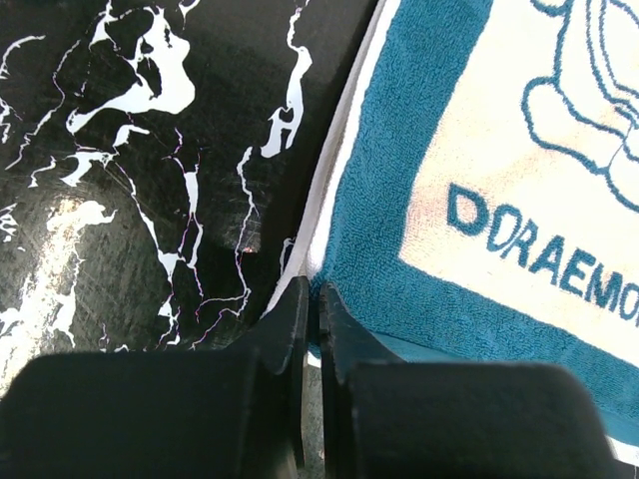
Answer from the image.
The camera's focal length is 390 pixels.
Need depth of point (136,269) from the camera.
It's 15.5 cm away.
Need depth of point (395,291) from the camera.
It's 18.9 cm away.
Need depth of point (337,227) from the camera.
It's 17.5 cm away.
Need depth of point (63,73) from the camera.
It's 14.0 cm away.
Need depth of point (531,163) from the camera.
It's 21.7 cm away.
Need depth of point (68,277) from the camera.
It's 14.7 cm away.
